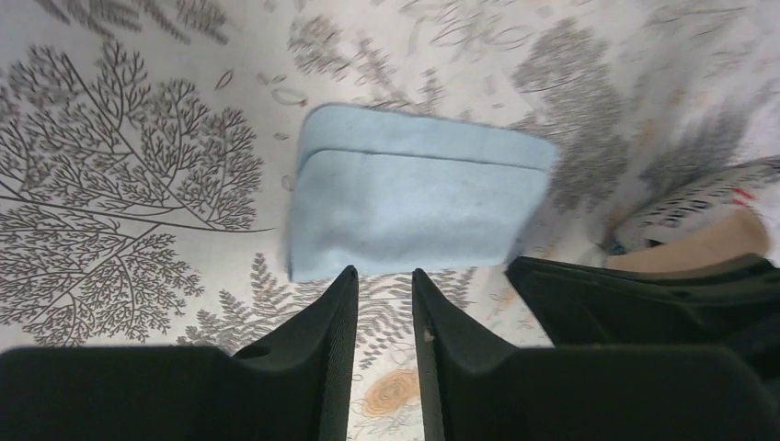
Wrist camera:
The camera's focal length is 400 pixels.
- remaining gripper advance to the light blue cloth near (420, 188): 4.7 centimeters
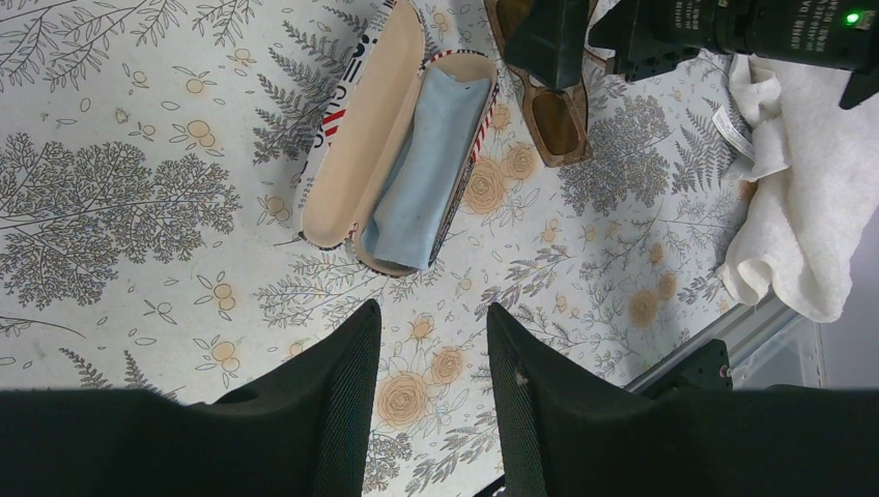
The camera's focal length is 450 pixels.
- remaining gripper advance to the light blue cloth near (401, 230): 10.5 centimeters
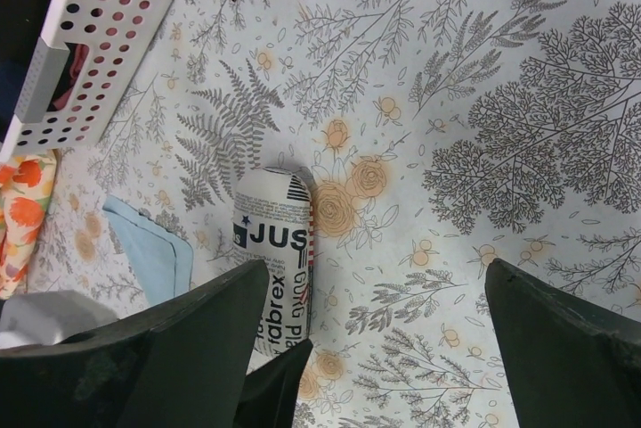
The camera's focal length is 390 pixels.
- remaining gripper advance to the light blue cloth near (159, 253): 14.6 centimeters
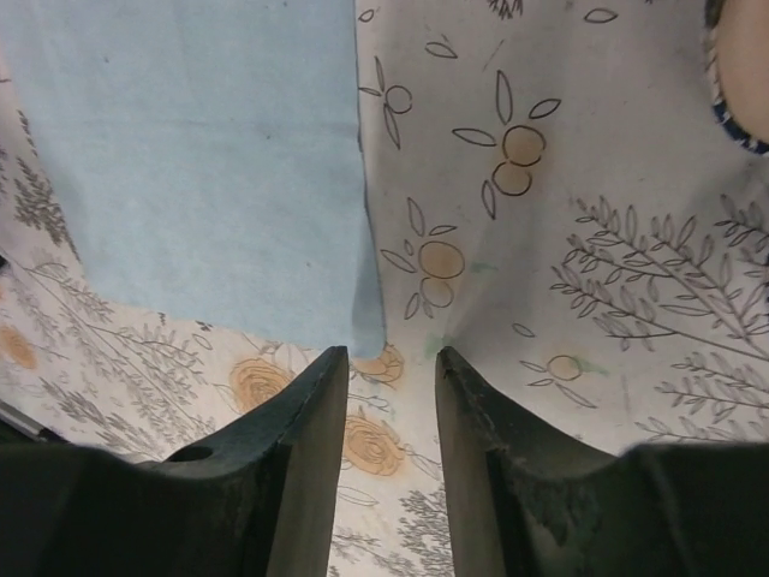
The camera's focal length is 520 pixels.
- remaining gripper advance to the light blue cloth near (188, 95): 5.8 centimeters
